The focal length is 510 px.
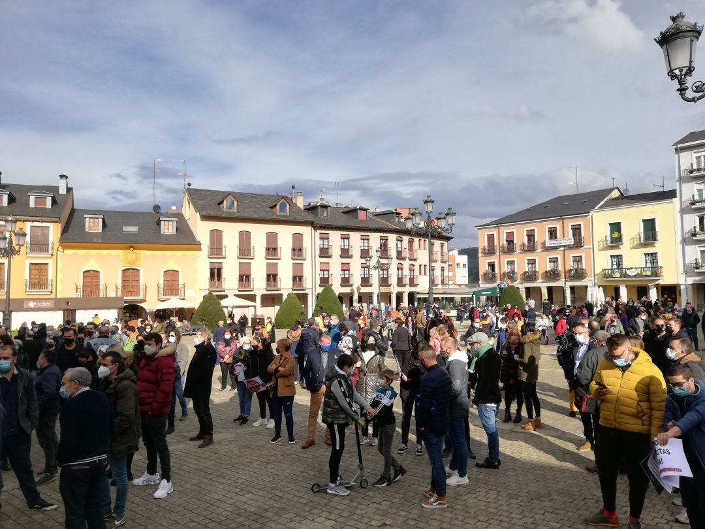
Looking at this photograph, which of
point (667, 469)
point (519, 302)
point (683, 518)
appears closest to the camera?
point (667, 469)

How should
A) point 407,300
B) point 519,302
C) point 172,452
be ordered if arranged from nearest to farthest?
point 172,452 < point 519,302 < point 407,300

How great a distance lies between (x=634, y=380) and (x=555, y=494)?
2.09m

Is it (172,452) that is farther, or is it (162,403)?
(172,452)

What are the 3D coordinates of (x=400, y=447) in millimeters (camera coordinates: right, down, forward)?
(742, 2833, 7883)

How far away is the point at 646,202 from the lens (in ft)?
141

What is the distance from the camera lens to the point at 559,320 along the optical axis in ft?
62.7

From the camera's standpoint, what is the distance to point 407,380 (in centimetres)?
746

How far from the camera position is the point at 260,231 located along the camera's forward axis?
44.7 m

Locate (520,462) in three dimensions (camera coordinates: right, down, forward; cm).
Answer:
(242, 284, 734)

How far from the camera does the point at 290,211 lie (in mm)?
46938

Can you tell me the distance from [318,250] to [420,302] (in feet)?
45.3

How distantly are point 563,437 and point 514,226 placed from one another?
4517 cm

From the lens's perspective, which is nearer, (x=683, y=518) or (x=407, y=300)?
(x=683, y=518)

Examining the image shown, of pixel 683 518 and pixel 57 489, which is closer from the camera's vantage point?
pixel 683 518

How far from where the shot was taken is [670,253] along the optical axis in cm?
4184

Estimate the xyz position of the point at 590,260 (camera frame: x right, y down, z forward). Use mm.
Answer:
(21656, -386, 46375)

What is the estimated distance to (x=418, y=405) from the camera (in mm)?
5848

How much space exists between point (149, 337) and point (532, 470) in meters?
5.52

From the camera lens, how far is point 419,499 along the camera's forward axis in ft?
19.8

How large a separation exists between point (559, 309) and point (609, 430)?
18.9 m

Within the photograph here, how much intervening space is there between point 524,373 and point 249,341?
17.4 ft

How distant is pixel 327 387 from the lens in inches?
253
